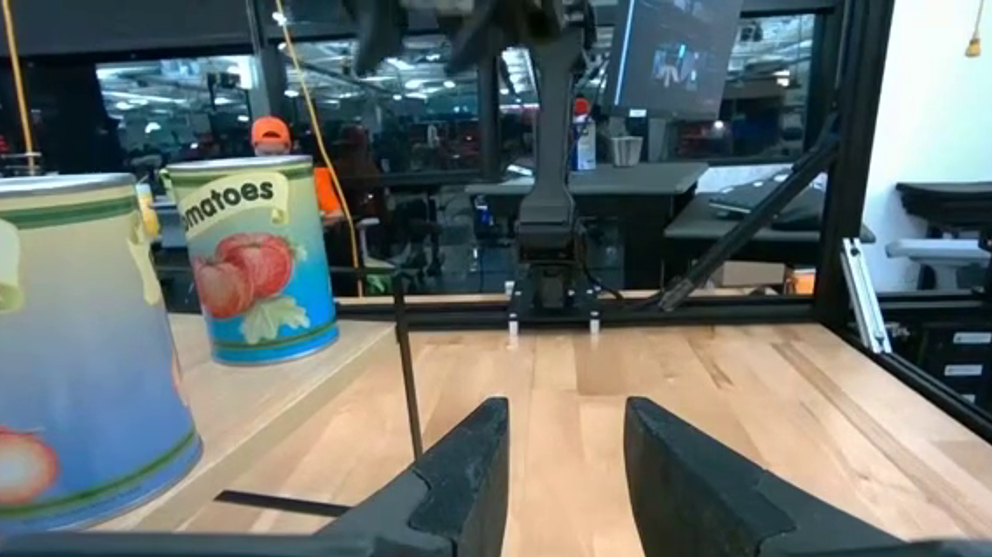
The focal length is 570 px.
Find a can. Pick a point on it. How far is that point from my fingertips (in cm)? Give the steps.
Where the fingertips would meet: pixel (563, 419), depth: about 11.0 cm
Can: pixel (248, 210), depth: about 26.0 cm
Forward = object depth - fingertip depth = 26.0 - 11.0 = 15.0 cm
Right of the fingertips: about -13.1 cm
Down from the fingertips: about -7.0 cm
Distance = sqrt(forward^2 + right^2 + down^2) = sqrt(15.0^2 + (-13.1)^2 + (-7.0)^2) = 21.1 cm
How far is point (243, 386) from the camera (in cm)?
26.1
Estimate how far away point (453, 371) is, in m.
0.65
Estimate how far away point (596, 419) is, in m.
0.52
